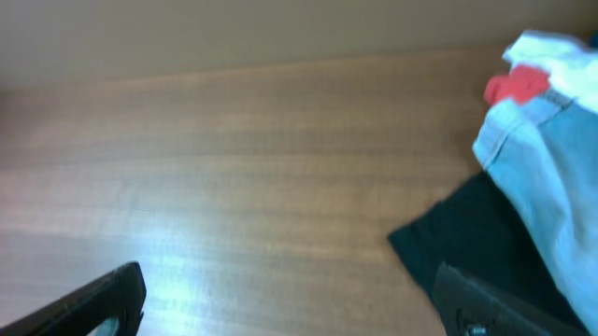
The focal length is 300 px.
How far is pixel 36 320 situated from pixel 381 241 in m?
0.328

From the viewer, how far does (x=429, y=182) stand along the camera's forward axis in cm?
37.7

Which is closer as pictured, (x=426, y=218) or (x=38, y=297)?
(x=426, y=218)

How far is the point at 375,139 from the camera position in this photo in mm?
436

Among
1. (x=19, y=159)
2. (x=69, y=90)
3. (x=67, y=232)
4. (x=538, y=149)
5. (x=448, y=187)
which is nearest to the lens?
(x=538, y=149)

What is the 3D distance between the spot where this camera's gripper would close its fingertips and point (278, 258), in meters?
0.275

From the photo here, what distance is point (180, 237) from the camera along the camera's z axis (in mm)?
404

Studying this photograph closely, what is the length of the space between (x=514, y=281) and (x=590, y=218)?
0.093 metres

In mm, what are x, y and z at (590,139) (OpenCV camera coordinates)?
(316, -30, 323)

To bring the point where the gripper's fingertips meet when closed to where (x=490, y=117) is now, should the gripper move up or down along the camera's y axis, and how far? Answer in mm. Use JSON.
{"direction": "up", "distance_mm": 91}

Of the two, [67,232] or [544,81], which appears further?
[67,232]

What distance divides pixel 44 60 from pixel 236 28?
48.2cm

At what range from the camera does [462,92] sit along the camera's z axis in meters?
0.454

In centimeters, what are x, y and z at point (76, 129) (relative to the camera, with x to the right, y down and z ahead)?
(-44.9, -7.7, 61.2)

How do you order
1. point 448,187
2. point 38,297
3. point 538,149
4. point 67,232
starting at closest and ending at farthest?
point 538,149
point 448,187
point 38,297
point 67,232

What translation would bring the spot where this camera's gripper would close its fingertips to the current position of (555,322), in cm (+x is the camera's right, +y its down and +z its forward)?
(5.2, -0.3, -3.4)

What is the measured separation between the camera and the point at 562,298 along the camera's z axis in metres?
0.272

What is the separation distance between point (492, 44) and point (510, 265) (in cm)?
38.5

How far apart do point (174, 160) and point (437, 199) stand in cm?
39.6

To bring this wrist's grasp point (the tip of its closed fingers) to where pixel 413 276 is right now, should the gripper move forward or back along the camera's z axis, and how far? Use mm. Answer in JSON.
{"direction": "forward", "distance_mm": 220}

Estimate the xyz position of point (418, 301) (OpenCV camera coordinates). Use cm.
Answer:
(12.2, 13.5, 30.2)

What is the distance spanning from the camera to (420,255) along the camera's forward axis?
0.319 meters

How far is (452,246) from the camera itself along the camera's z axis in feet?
1.040

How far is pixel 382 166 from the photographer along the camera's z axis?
1.331 feet

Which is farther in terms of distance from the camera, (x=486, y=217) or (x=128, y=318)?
(x=486, y=217)

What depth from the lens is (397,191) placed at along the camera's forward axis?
37.9cm

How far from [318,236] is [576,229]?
25.2cm
